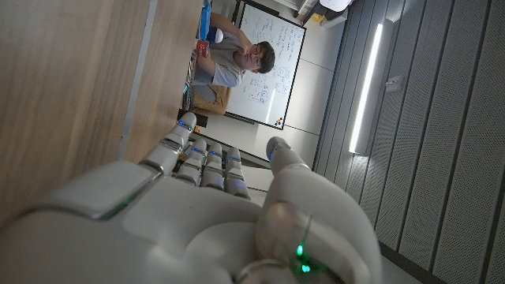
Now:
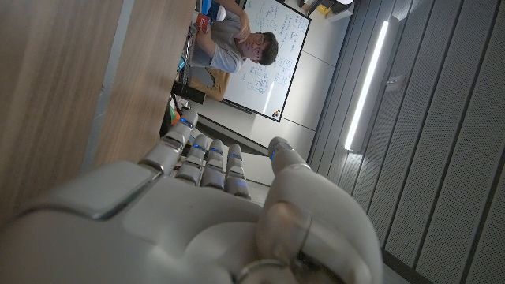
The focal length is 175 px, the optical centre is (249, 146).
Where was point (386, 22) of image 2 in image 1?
[380, 24]
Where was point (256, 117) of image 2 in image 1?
[259, 127]
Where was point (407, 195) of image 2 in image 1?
[416, 195]
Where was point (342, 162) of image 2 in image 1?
[348, 166]
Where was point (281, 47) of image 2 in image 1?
[279, 57]
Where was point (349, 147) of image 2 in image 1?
[353, 150]
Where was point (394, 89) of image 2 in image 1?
[394, 89]
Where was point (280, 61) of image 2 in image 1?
[279, 71]
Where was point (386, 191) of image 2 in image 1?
[394, 192]
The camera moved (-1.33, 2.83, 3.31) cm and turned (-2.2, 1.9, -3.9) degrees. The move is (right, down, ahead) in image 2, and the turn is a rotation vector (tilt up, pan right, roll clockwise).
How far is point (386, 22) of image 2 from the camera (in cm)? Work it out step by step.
Match in image 1: (380, 24)
Lens distortion: small, but non-square pixels can throw off triangulation
Depth by eye: about 163.8 cm
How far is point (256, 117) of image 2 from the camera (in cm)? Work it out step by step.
Match in image 1: (259, 127)
Lens distortion: small
Without the rotation = (259, 127) rotated by (2.2, -1.9, 3.9) degrees = (255, 121)
Shift in y = 121 - 117 = 4 px, too small to triangulate
Depth by eye: about 219.3 cm
